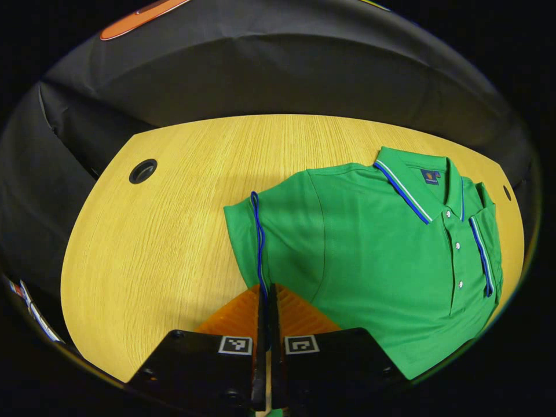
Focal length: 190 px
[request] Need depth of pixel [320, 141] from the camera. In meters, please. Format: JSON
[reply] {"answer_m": 0.227}
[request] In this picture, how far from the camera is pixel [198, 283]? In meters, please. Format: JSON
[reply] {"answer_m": 0.137}
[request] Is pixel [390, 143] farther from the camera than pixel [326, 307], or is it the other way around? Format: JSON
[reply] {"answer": "pixel [390, 143]"}
